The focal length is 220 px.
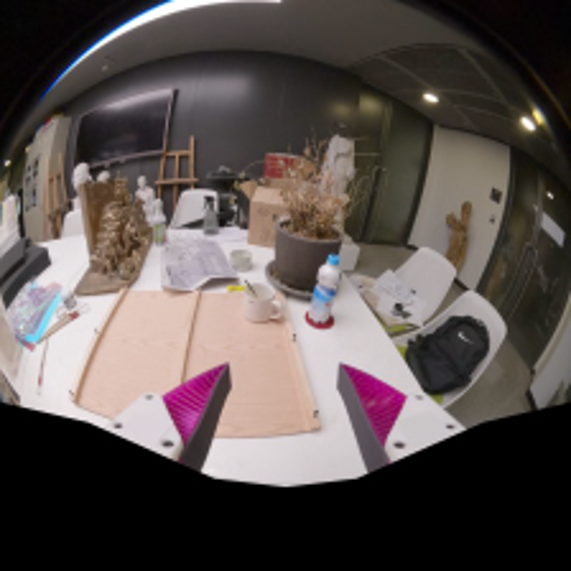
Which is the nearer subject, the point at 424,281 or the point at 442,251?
the point at 424,281

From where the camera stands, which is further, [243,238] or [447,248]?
[447,248]

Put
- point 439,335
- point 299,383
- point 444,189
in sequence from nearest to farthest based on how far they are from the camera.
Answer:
point 299,383, point 439,335, point 444,189

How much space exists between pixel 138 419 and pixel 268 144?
9.246ft

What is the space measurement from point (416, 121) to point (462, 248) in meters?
2.315

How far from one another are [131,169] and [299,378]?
288.6cm

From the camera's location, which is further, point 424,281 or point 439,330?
point 424,281

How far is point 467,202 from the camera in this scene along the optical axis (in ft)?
7.399

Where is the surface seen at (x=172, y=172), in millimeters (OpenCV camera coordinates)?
(-1359, -1328, 2131)

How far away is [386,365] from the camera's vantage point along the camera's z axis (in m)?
0.532

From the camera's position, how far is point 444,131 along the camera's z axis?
2.387 metres

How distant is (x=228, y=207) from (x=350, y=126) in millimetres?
2033

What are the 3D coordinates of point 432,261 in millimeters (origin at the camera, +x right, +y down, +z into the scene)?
(958, -152, 1238)

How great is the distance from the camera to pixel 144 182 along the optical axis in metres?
1.862

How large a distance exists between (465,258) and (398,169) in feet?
5.945

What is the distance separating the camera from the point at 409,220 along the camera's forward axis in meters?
3.634

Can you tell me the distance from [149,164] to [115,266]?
7.036 feet

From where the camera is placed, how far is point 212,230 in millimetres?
1111

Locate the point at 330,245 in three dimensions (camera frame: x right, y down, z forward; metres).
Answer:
(0.131, -0.116, 0.660)

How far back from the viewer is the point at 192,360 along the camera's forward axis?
0.467m

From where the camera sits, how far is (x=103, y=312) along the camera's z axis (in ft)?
1.699

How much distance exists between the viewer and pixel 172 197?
90.99 inches

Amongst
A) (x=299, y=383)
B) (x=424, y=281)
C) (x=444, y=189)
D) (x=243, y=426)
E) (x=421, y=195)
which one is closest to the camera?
(x=243, y=426)
